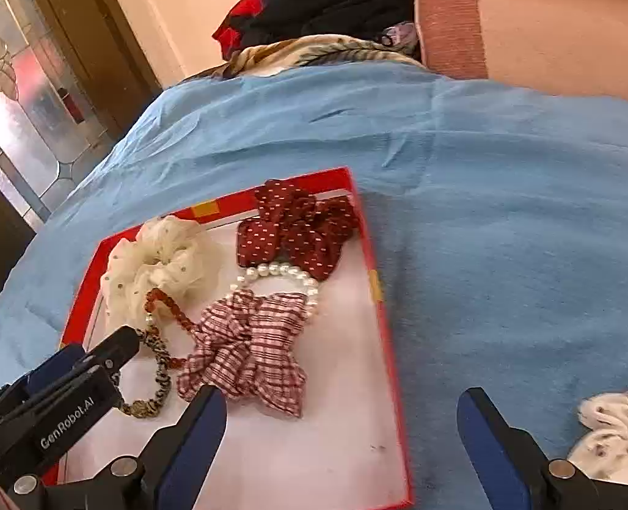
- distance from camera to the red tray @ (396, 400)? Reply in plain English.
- The picture puts the red tray @ (396, 400) at a depth of 17.1 centimeters.
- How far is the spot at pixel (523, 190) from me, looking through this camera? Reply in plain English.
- From the viewpoint of this photo, the spot at pixel (523, 190) is 27.1 centimeters away.
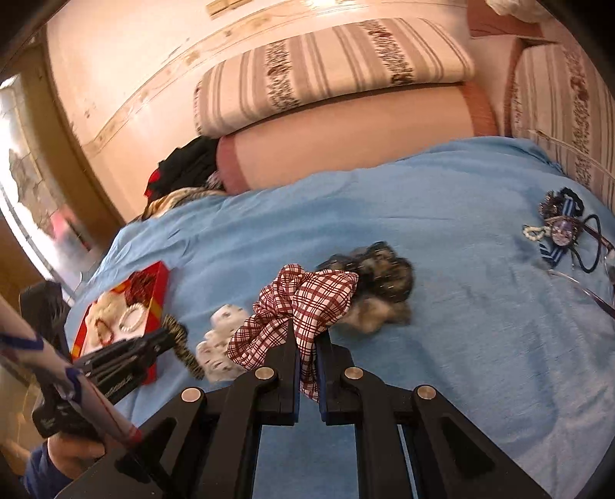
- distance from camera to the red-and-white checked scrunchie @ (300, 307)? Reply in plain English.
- The picture puts the red-and-white checked scrunchie @ (300, 307) at a depth of 11.2 centimeters.
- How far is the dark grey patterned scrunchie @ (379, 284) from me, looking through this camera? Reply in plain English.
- From the viewpoint of this photo, the dark grey patterned scrunchie @ (379, 284) is 20.6 centimeters away.
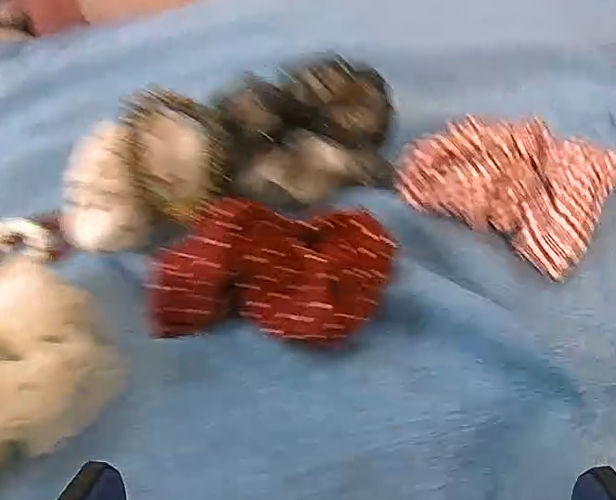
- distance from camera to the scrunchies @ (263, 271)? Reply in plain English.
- The picture puts the scrunchies @ (263, 271) at a depth of 20.1 centimeters.
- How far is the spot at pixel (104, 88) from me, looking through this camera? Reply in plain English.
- From the viewpoint of this photo, the spot at pixel (104, 88) is 43.5 centimeters away.
